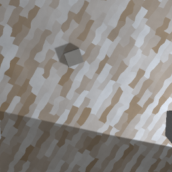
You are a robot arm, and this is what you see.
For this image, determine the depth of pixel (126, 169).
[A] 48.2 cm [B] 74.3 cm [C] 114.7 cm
A
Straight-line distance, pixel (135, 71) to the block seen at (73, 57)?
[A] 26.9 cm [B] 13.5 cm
B
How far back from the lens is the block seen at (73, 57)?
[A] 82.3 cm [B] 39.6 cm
B
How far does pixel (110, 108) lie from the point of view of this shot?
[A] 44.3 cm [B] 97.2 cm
A
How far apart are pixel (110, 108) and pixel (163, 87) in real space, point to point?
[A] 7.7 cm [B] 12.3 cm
B
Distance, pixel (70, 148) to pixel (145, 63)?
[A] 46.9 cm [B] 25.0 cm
B
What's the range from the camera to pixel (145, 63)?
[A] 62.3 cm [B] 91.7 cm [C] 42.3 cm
C
